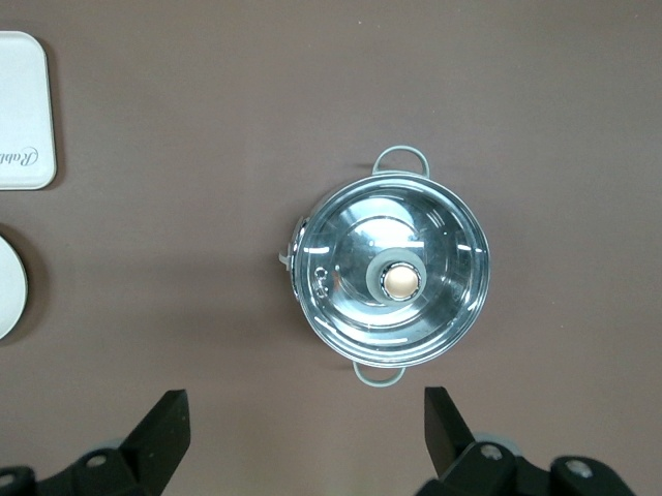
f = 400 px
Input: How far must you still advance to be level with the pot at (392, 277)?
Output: 28.5cm
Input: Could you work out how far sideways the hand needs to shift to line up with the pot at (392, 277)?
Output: right 7.9cm
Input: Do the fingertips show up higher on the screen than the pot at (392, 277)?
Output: no
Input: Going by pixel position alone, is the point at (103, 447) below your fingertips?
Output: yes
